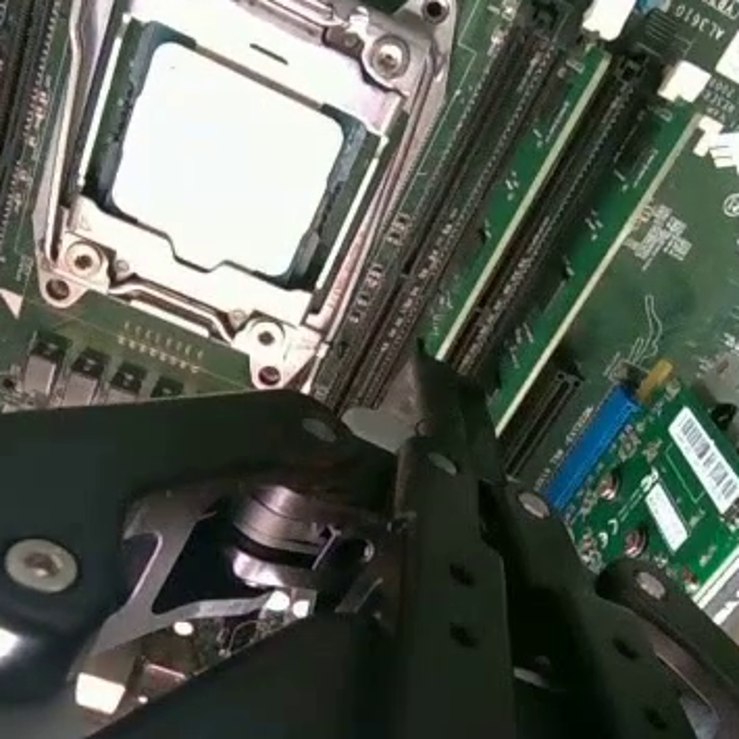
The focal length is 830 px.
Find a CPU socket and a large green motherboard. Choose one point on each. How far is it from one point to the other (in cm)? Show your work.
CPU socket: pixel (246, 113), depth ≈ 17.6 cm
Large green motherboard: pixel (625, 194), depth ≈ 16.8 cm
Gap in the image plane ≈ 8.1 cm
Depth gap = 17.6 - 16.8 = 0.8 cm
Distance = sqrt(gap in the image plane^2 + depth gap^2) = sqrt(8.1^2 + 0.8^2) = 8.1 cm
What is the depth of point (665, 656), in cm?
11.5
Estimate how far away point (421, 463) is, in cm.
12.2
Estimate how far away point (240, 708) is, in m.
0.075
